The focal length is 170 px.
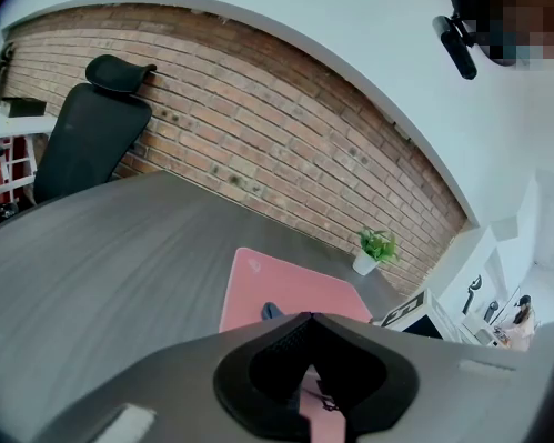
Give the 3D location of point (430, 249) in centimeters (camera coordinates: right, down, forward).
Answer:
(108.4, 18.8, 87.8)

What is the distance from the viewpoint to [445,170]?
57.3 centimetres

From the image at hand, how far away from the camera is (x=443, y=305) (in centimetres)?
83.5

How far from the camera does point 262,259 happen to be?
435 millimetres

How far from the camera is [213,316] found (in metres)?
0.231

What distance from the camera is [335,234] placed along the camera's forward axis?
31.57 inches

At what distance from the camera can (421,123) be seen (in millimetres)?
491

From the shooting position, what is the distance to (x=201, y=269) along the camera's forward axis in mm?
310

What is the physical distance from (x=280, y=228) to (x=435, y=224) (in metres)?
1.037

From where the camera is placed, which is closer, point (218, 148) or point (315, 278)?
point (315, 278)

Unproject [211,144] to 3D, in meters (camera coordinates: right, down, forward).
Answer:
(-0.269, -0.307, 0.647)

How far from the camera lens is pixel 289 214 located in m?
0.758

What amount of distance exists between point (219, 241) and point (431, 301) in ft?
1.395

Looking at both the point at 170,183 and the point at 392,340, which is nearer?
the point at 392,340

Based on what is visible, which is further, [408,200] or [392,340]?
[408,200]

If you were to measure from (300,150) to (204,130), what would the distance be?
0.394m

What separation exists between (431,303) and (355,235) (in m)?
0.780
